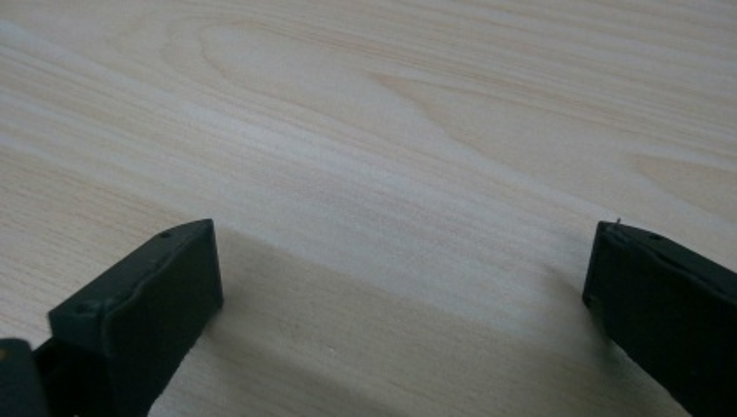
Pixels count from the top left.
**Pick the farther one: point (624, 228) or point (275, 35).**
point (275, 35)

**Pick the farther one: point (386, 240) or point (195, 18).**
point (195, 18)

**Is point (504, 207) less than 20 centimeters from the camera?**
Yes

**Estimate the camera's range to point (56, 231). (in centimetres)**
10.7

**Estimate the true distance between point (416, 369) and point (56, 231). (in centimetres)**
10.6

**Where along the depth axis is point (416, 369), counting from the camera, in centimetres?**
9.0

